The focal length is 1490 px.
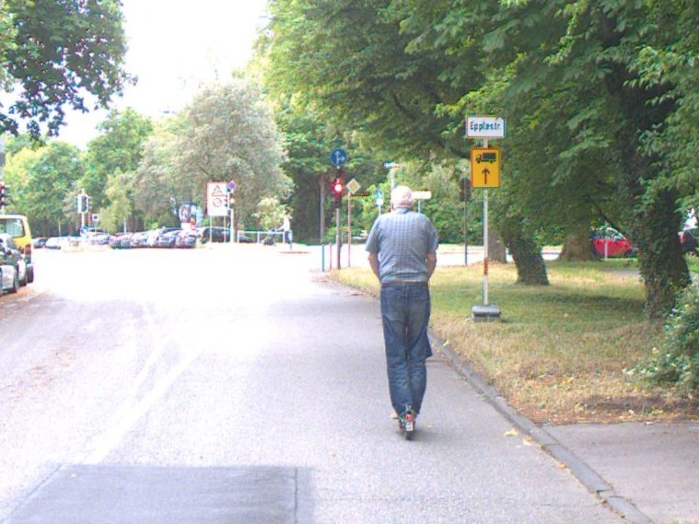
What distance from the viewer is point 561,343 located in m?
17.2

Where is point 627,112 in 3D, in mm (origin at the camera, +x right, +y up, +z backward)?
(3372, 1727, -18054)

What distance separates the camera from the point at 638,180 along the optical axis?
59.1 feet

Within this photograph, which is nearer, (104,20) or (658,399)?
(658,399)

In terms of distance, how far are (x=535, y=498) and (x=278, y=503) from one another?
1548mm

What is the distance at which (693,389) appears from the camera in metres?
12.2

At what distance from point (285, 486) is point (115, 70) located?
1123 inches

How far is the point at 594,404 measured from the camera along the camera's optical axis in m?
13.0

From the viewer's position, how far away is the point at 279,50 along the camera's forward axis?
149ft

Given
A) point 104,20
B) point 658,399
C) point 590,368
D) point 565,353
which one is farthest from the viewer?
point 104,20

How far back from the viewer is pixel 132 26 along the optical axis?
33.3 metres

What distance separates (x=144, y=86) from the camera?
3703 cm

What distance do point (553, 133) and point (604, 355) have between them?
7917mm

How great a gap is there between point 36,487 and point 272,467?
1.70 meters

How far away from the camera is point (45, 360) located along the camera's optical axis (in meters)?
17.9

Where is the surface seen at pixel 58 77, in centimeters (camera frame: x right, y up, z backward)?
(-632, 381, -3211)

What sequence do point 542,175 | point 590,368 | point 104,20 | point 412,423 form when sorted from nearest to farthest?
point 412,423 < point 590,368 < point 542,175 < point 104,20

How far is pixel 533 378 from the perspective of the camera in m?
15.0

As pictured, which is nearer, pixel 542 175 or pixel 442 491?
pixel 442 491

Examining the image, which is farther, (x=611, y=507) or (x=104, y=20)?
(x=104, y=20)

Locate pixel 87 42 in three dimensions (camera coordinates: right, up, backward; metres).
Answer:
(-6.08, 4.83, -34.25)

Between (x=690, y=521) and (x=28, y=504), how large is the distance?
12.3 ft

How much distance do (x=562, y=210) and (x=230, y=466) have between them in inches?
586
